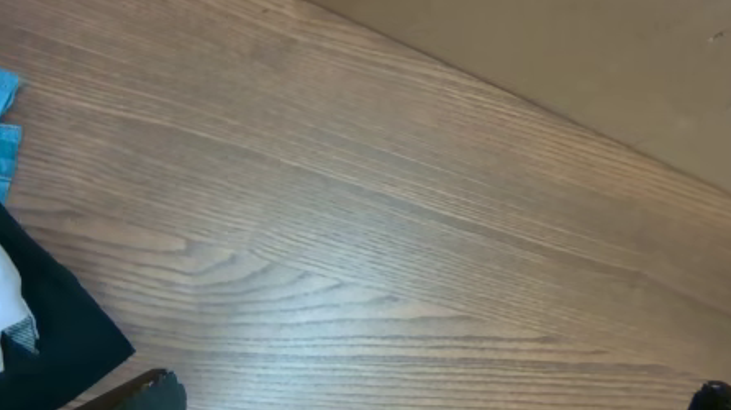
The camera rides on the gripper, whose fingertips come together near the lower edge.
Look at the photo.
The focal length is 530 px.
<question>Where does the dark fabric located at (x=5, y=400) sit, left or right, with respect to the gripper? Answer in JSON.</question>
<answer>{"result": "left"}</answer>
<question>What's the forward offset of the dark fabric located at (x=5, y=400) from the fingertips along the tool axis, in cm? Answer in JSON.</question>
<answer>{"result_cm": 17.3}</answer>
